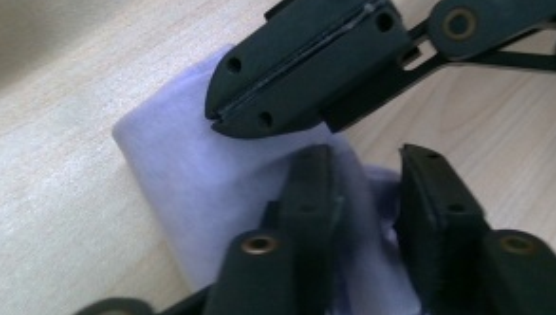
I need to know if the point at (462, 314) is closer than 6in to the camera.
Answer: yes
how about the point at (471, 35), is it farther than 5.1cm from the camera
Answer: yes
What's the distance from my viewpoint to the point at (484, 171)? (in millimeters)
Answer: 147mm
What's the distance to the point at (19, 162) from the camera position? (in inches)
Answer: 4.3in
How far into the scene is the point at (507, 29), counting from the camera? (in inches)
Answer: 2.4in
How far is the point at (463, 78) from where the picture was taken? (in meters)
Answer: 0.151m
